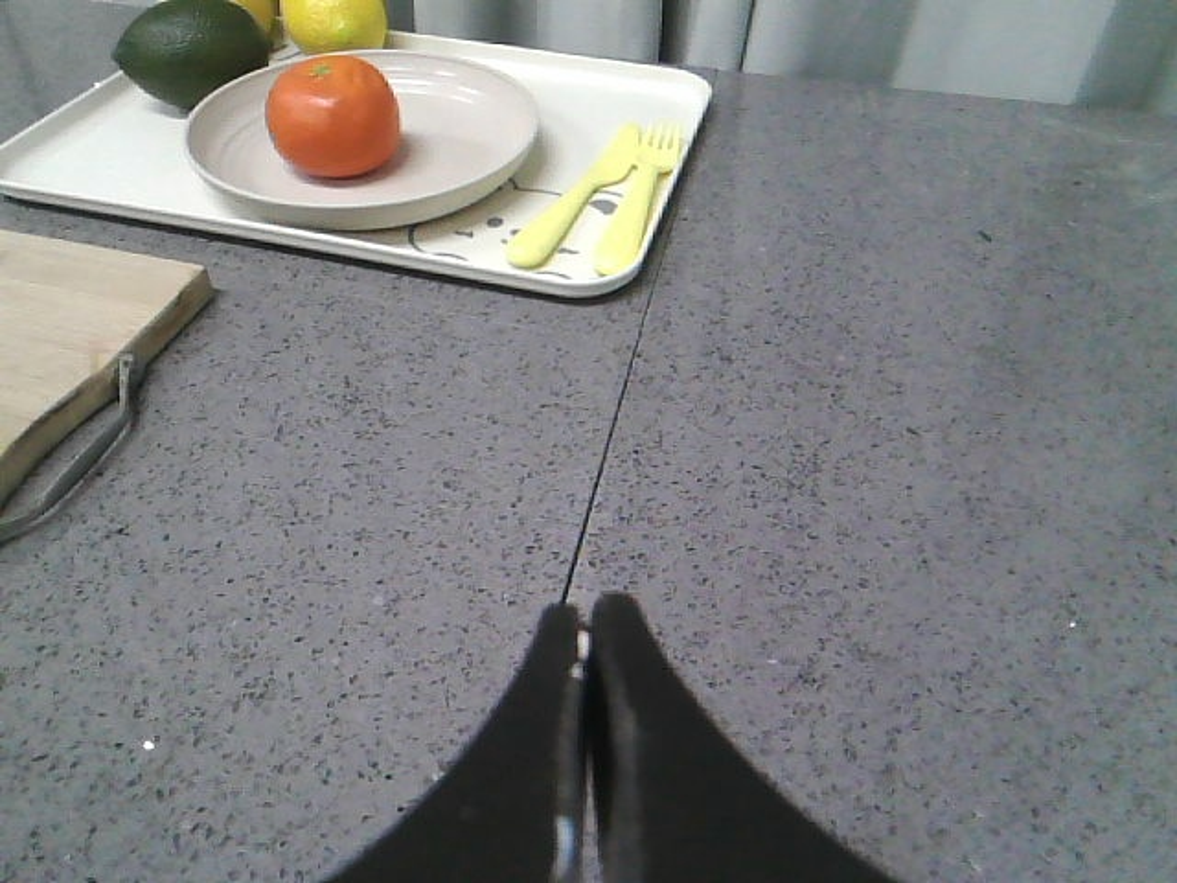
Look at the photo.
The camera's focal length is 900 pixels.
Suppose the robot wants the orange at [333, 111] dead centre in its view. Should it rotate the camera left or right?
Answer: left
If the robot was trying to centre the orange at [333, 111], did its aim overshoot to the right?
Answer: yes
